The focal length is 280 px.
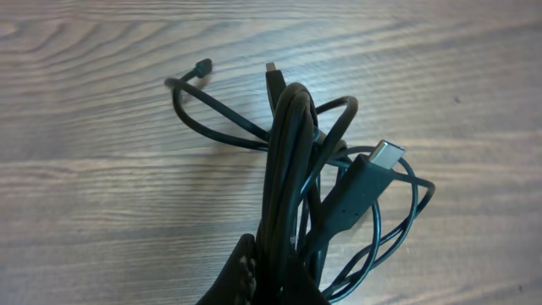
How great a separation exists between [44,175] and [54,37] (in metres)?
0.125

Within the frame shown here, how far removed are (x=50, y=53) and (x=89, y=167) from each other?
0.353ft

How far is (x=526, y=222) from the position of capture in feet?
0.979

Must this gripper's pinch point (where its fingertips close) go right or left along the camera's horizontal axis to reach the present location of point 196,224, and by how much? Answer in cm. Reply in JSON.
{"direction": "left", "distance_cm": 7.1}

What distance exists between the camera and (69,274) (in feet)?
0.831

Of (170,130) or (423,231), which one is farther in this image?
(423,231)

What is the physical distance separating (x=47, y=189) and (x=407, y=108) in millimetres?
354

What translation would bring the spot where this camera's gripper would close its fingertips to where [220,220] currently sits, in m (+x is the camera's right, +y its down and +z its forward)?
(-0.048, 0.032, 0.170)

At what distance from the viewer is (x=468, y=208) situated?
0.291 m

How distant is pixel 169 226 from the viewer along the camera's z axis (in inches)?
10.27

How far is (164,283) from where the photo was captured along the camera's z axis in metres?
0.262

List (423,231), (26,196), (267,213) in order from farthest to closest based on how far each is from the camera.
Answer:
(423,231)
(26,196)
(267,213)

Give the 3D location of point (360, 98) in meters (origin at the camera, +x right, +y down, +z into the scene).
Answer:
(0.089, -0.054, 0.275)

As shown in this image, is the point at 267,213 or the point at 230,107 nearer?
the point at 267,213

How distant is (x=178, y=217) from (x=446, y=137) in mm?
284

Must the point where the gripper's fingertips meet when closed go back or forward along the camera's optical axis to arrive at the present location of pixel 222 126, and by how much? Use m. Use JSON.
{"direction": "forward", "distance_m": 0.167}

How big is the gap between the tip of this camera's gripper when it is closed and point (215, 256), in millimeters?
191

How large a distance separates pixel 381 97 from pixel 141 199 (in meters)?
0.254

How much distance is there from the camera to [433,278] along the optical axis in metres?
0.290

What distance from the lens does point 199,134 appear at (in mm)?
260

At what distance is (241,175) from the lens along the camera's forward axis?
0.266 m

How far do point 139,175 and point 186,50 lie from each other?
0.411 ft

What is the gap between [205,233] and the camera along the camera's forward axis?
0.867 ft

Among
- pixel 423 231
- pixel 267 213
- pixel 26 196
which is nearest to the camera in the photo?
pixel 267 213

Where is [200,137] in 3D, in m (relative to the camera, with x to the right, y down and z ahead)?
(-0.068, -0.014, 0.261)

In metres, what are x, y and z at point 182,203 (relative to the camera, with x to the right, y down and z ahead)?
(-0.085, 0.048, 0.261)

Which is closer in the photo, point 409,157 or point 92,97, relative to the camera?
point 92,97
